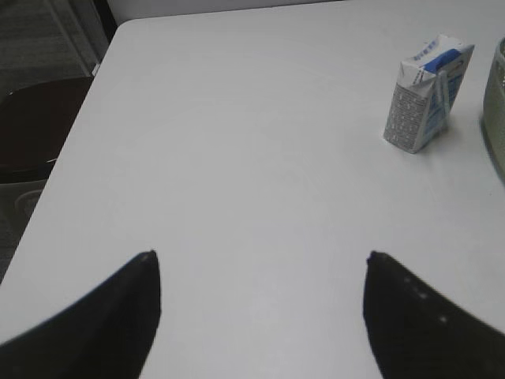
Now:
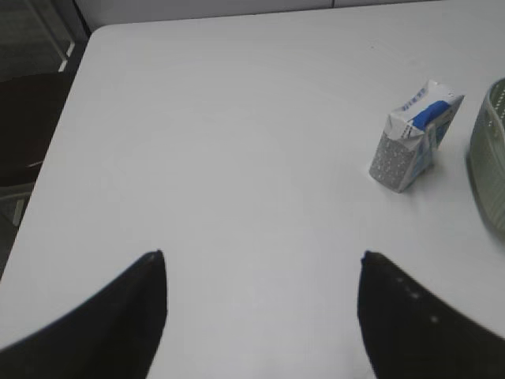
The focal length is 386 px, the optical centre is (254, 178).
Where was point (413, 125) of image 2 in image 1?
[424, 69]
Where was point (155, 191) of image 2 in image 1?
[173, 154]
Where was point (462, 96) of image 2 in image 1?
[473, 46]
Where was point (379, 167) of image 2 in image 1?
[393, 126]
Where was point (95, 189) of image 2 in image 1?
[116, 153]
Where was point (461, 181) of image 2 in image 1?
[476, 143]
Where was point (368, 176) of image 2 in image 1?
[381, 140]
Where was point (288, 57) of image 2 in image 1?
[302, 43]
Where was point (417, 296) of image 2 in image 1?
on the gripper
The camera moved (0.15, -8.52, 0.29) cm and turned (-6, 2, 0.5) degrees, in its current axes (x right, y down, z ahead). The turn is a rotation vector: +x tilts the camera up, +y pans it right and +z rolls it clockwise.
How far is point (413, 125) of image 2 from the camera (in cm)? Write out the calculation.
Match in image 1: (424, 69)
Lens distortion: small
Without the rotation = (424, 69) rotated by (6, -2, -0.5) degrees = (413, 24)
Parallax in y = 24 − 125 = -101 px
Pixels from centre = 24 − 178 = -154 px
Depth = (focal length × move down − pixels from centre × move ahead) ÷ parallax = (386 × (-8.52) − (-154) × 0.29) ÷ (-101) = (-3288.72 − (-44.66)) ÷ (-101) = -3244.06 ÷ (-101) = 32.1 cm
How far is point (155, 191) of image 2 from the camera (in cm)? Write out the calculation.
Match in image 1: (173, 154)
Lens distortion: small
Without the rotation = (173, 154) rotated by (6, -2, -0.5) degrees = (157, 113)
Parallax in y = 113 − 191 = -78 px
Pixels from centre = 113 − 178 = -65 px
Depth = (focal length × move down − pixels from centre × move ahead) ÷ parallax = (386 × (-8.52) − (-65) × 0.29) ÷ (-78) = (-3288.72 − (-18.85)) ÷ (-78) = -3269.87 ÷ (-78) = 41.9 cm
